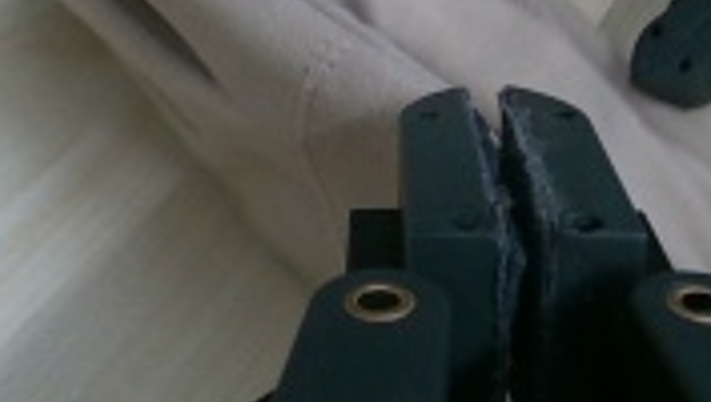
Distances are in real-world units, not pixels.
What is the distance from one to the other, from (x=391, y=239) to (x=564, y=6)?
5.97 inches

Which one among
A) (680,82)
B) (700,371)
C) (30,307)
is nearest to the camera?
(700,371)

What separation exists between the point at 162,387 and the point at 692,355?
0.392 feet

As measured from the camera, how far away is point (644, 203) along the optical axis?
7.68 inches

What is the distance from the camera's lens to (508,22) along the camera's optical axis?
0.191 m

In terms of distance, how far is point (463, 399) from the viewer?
8.4 centimetres

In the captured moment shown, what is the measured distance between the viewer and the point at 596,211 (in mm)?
83

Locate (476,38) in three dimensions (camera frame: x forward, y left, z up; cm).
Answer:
(18.5, -2.6, 3.5)

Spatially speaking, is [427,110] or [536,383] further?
[427,110]

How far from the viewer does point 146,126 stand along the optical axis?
0.186 meters

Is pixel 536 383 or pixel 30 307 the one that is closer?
pixel 536 383

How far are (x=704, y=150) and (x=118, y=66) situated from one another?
0.463ft

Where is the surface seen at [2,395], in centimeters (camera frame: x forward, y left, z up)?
(15.9, 6.1, -3.3)

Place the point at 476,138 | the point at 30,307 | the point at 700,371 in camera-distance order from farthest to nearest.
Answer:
the point at 30,307
the point at 476,138
the point at 700,371

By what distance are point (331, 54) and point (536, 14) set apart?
0.076m

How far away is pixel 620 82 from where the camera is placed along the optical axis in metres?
0.213

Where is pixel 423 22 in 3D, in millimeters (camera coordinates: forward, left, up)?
(179, -14, 37)

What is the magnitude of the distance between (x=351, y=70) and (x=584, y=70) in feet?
0.257

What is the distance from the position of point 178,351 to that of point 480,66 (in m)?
0.083

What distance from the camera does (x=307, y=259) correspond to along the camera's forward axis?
0.176 metres

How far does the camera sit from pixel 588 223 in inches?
3.27

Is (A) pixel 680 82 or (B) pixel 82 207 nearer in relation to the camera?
(B) pixel 82 207

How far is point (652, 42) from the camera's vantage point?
207 mm
